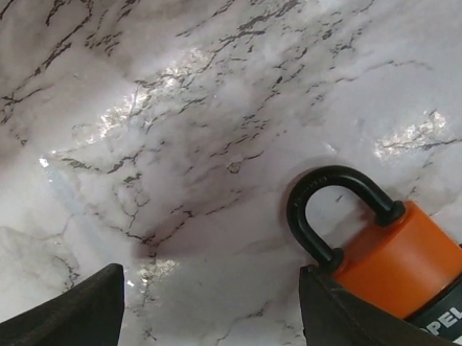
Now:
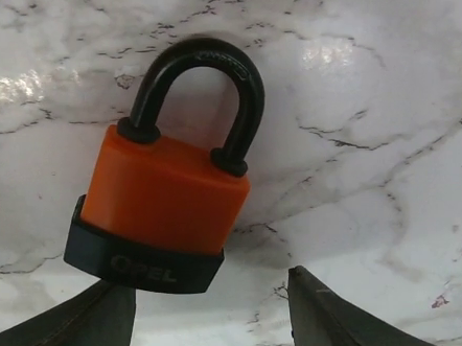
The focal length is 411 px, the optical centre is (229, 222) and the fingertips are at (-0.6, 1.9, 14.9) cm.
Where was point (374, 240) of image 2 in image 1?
out of view
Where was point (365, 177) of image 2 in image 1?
out of view
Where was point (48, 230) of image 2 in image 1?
[214, 313]
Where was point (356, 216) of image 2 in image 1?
out of view
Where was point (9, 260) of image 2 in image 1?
out of view
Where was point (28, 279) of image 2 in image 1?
out of view
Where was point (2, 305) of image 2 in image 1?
out of view
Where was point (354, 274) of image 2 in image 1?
out of view
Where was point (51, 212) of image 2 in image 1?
[213, 296]
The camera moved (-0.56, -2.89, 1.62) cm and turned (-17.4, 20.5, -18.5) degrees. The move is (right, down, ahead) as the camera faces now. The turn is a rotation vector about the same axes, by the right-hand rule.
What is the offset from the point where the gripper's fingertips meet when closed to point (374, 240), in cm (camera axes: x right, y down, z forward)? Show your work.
In image 1: out of view, so can't triangulate
Depth ≈ 15.1 cm
Right of the camera = (x - centre x) × depth / focal length = (374 - 229) × 15.1 / 411 = 5.3 cm
Down from the camera = (y - centre y) × depth / focal length = (240 - 222) × 15.1 / 411 = 0.7 cm
From the fingertips = (right, down, depth) - fingertips = (5.3, 0.7, 15.1) - (-0.6, 1.9, 14.9) = (5.9, -1.2, 0.2) cm
Between the fingers? no
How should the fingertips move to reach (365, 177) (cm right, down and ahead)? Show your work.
In image 1: out of view, so can't triangulate
Depth ≈ 13.3 cm
Right of the camera = (x - centre x) × depth / focal length = (365 - 229) × 13.3 / 411 = 4.4 cm
Down from the camera = (y - centre y) × depth / focal length = (177 - 222) × 13.3 / 411 = -1.5 cm
From the fingertips = (right, down, depth) - fingertips = (4.4, -1.5, 13.3) - (-0.6, 1.9, 14.9) = (5.0, -3.4, -1.6) cm
Between the fingers? no
